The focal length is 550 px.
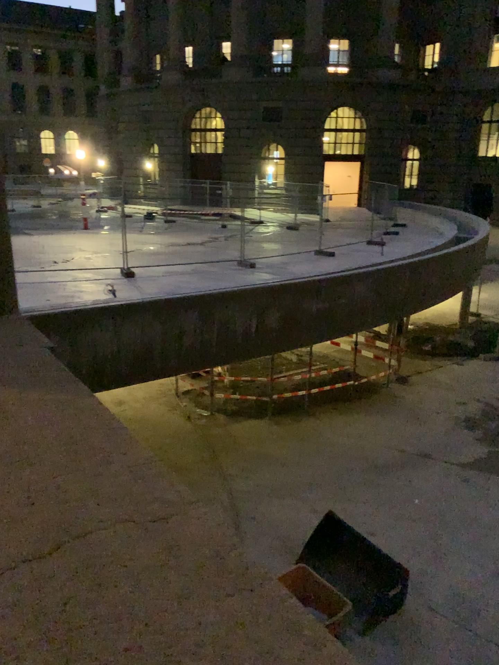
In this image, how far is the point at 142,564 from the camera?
2.26 feet

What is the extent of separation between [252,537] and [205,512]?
83 millimetres

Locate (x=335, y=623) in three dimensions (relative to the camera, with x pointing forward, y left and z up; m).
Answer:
(0.63, -0.10, -0.34)

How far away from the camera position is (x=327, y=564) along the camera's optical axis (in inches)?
27.7

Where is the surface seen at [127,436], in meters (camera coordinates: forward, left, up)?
(1.03, 0.23, -0.21)

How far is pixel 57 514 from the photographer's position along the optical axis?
0.78 m

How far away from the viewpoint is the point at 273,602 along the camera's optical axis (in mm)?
644

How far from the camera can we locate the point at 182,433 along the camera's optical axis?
1.12 meters

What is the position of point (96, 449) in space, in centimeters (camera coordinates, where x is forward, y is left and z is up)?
(96, 27, -22)

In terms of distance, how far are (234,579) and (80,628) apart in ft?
0.60

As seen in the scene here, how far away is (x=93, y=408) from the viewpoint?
3.74 feet

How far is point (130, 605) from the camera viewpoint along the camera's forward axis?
624mm

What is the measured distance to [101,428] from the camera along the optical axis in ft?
3.44

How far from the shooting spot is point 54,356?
57.5 inches
